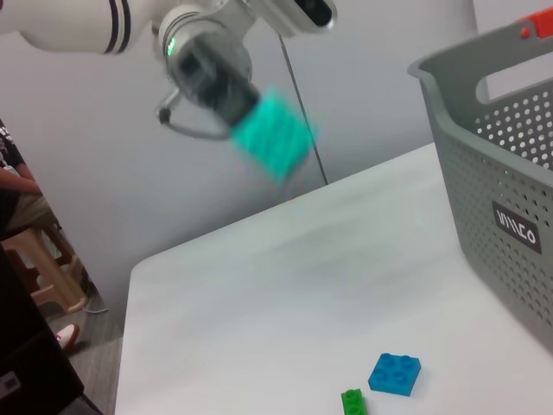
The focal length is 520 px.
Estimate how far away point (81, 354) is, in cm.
177.3
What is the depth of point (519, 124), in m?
0.519
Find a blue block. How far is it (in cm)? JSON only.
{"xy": [394, 373], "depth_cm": 40.2}
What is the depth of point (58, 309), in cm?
212.7
